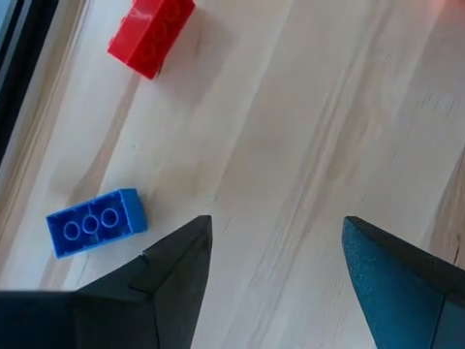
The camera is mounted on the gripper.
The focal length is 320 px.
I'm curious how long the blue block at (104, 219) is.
Approx. 6.8 cm.

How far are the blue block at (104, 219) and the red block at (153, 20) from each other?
Approx. 13.6 cm.

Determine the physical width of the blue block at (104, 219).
Approx. 3.2 cm.

